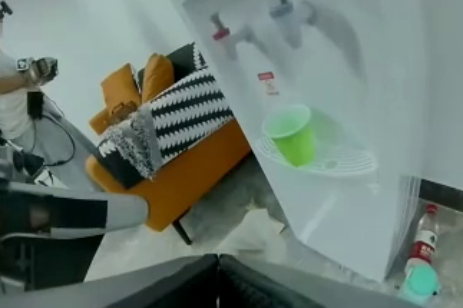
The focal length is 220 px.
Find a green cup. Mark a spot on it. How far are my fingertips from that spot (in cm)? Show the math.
Where the fingertips would meet: at (210, 250), depth: about 10.7 cm
Green cup: at (291, 142), depth: about 28.9 cm
Ahead = object depth - fingertip depth = 28.9 - 10.7 = 18.2 cm
Right of the fingertips: about 10.1 cm
Down from the fingertips: about -6.2 cm
Straight-line distance = sqrt(ahead^2 + right^2 + down^2) = sqrt(18.2^2 + 10.1^2 + (-6.2)^2) = 21.7 cm
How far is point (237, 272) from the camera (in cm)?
9.0
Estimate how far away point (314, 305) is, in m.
0.060
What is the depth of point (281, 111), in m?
0.324
